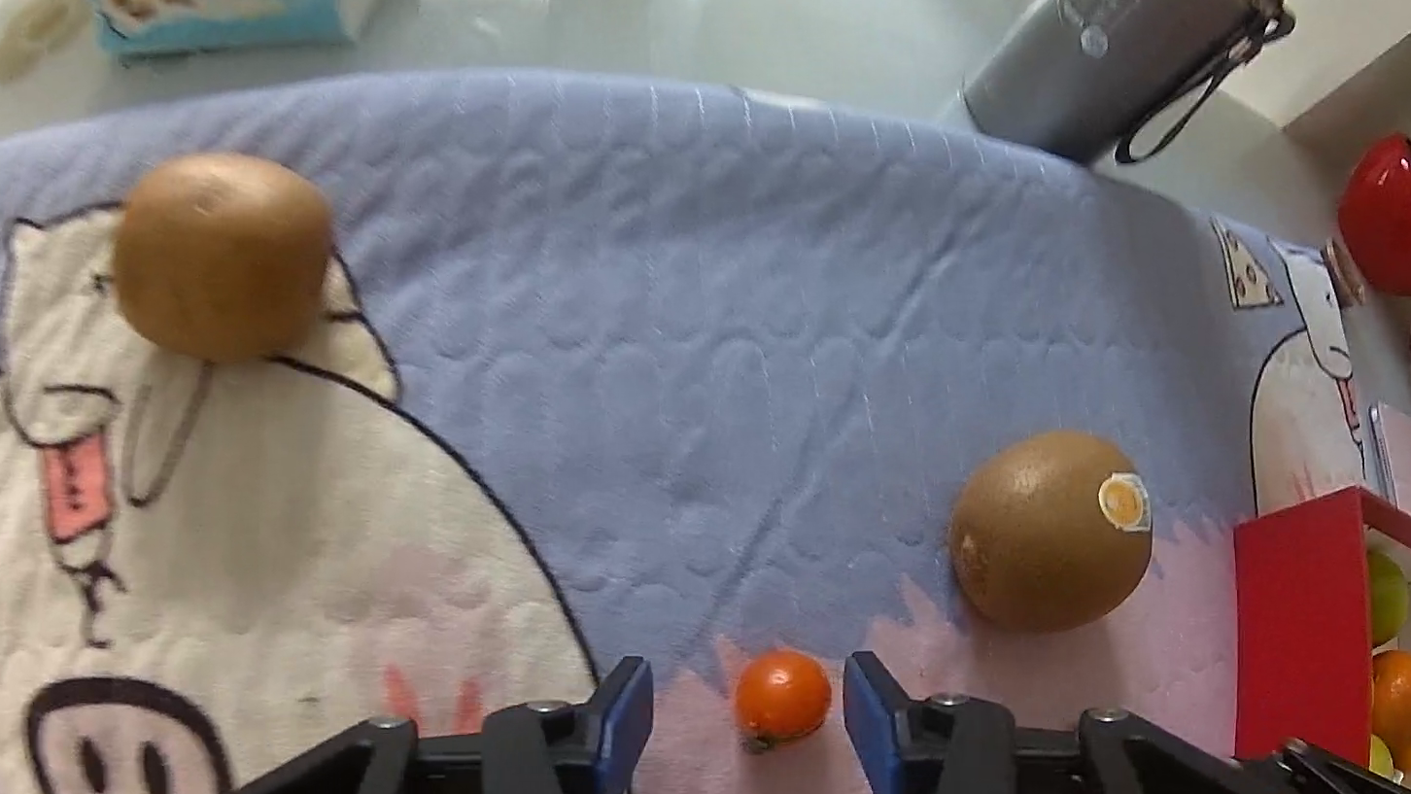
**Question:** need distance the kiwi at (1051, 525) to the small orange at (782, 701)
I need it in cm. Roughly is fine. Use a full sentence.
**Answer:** The direct distance between the kiwi at (1051, 525) and the small orange at (782, 701) works out to 9 cm.

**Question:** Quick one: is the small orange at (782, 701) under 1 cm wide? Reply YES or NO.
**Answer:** NO

